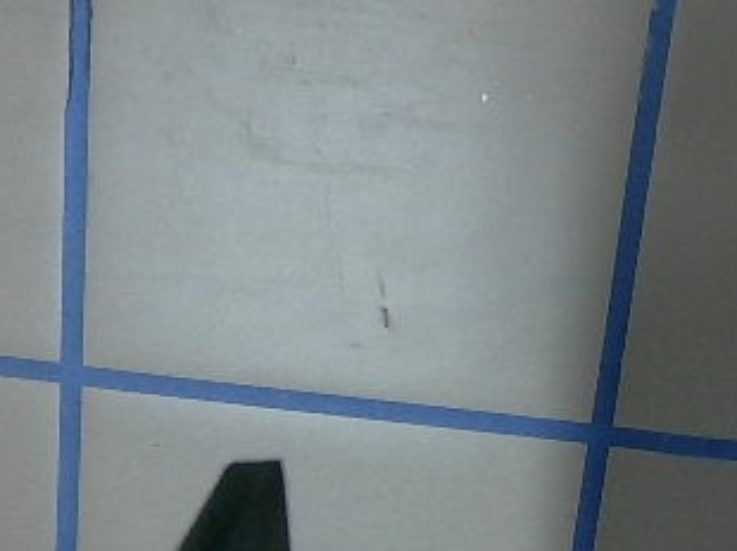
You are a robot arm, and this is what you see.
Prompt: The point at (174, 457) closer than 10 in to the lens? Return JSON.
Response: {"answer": false}

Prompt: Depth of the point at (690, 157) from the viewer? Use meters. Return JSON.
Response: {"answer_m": 0.454}

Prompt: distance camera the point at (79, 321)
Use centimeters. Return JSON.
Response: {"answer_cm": 51.8}

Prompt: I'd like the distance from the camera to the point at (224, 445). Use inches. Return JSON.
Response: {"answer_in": 20.7}

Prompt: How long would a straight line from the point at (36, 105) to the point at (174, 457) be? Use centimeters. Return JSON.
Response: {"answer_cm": 16.7}

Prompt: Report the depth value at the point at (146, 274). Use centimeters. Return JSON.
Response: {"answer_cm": 50.7}

